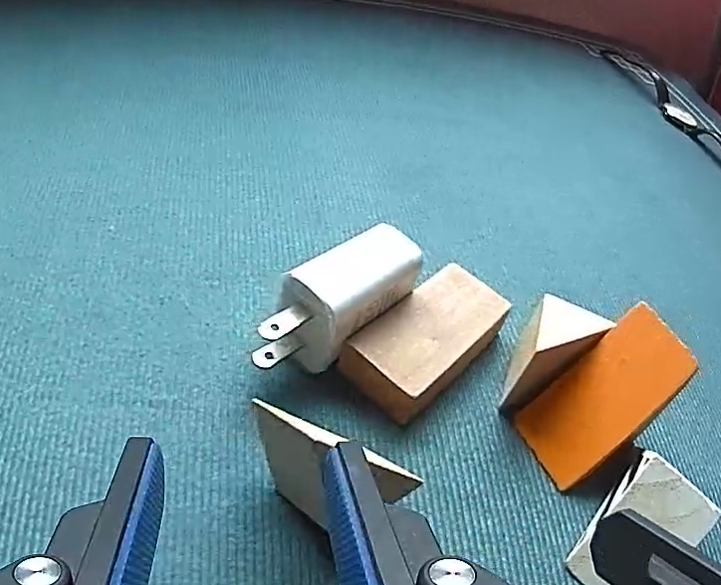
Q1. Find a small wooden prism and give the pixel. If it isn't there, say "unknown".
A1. (553, 340)

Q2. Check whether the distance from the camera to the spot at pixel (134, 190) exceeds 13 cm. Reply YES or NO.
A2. YES

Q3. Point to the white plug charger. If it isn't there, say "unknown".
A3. (354, 295)

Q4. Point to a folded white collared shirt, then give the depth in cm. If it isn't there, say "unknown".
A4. unknown

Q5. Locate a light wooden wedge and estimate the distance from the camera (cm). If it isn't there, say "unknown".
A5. (299, 460), 14 cm

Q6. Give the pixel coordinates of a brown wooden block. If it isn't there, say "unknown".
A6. (423, 340)

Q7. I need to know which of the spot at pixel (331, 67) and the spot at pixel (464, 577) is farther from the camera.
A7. spot at pixel (331, 67)

